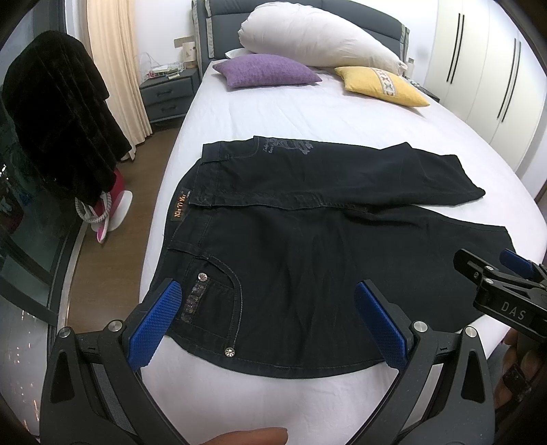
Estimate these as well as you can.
Of pixel x=114, y=245 and pixel x=188, y=274, the one with the larger depth is pixel x=114, y=245.
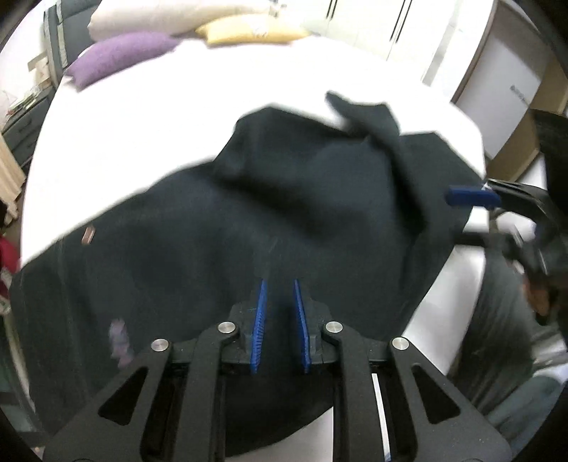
Of pixel x=357, y=70 and pixel x=257, y=95, the one with the larger depth is pixel x=357, y=70.
